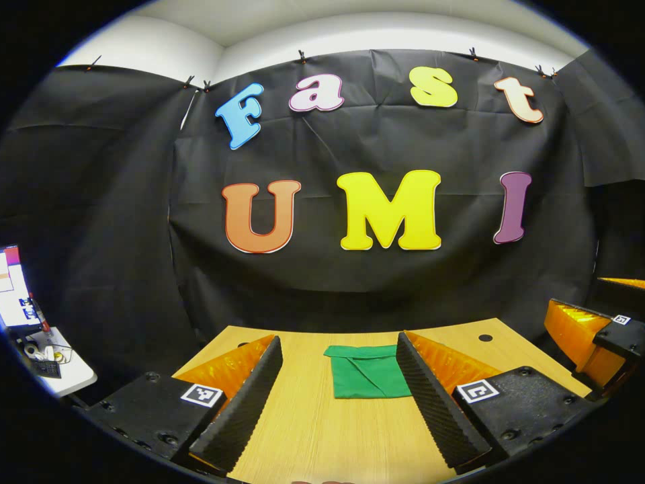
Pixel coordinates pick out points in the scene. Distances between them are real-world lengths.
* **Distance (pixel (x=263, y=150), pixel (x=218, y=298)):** 63.8 centimeters
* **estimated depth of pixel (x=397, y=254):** 63.3 centimeters
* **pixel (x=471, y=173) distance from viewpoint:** 54.4 centimeters
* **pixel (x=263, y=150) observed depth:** 65.8 centimeters
